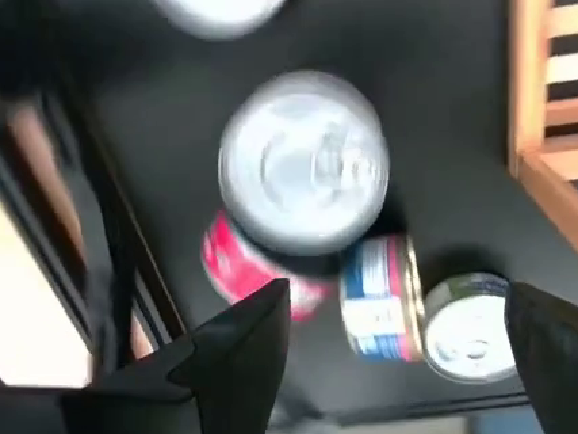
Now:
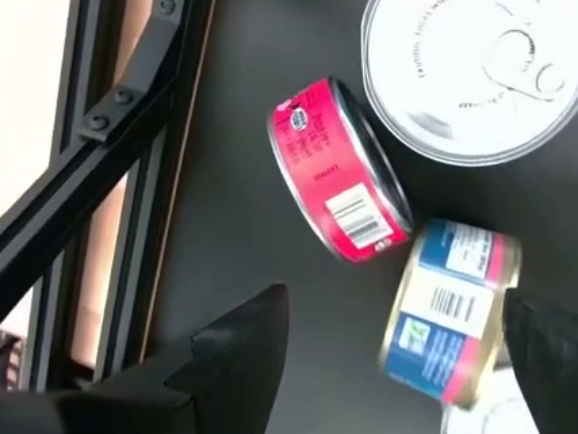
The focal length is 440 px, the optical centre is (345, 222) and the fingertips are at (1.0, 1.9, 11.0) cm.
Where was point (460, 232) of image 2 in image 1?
[365, 260]
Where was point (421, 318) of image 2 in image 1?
[366, 336]
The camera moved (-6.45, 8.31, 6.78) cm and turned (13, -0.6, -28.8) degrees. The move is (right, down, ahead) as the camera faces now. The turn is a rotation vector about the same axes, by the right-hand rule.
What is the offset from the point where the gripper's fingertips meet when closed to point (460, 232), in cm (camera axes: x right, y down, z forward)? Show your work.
In image 1: (365, 260)
Lens distortion: small
Without the rotation = (365, 260) rotated by (-13, 0.6, 28.8) degrees = (323, 367)
Disparity in x = 323 - 460 = -137 px
Pixels from centre = 323 - 345 = -22 px
Depth = (focal length * move right - pixels from centre * move ahead) / disparity = (440 * (-6.45) - (-22) * 6.78) / (-137) = (-2838 - (-149.16)) / (-137) = -2688.84 / (-137) = 19.6 cm
Right of the camera = (x - centre x) * depth / focal length = (460 - 345) * 19.6 / 440 = 5.1 cm
Down from the camera = (y - centre y) * depth / focal length = (232 - 222) * 19.6 / 440 = 0.4 cm
Offset = (right, down, depth) - fingertips = (5.1, 0.4, 19.6) - (1.0, 1.9, 11.0) = (4.1, -1.5, 8.6) cm
Is that point where the fingertips would close? no
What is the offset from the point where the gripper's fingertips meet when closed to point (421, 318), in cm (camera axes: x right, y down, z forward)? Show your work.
In image 1: (366, 336)
Lens distortion: small
Without the rotation = (366, 336) rotated by (-13, 0.6, 28.8) degrees = (284, 444)
Disparity in x = 284 - 421 = -137 px
Pixels from centre = 284 - 345 = -61 px
Depth = (focal length * move right - pixels from centre * move ahead) / disparity = (440 * (-6.45) - (-61) * 6.78) / (-137) = (-2838 - (-413.58)) / (-137) = -2424.42 / (-137) = 17.7 cm
Right of the camera = (x - centre x) * depth / focal length = (421 - 345) * 17.7 / 440 = 3.1 cm
Down from the camera = (y - centre y) * depth / focal length = (318 - 222) * 17.7 / 440 = 3.9 cm
Offset = (right, down, depth) - fingertips = (3.1, 3.9, 17.7) - (1.0, 1.9, 11.0) = (2.1, 2.0, 6.7) cm
Is that point where the fingertips would close? no
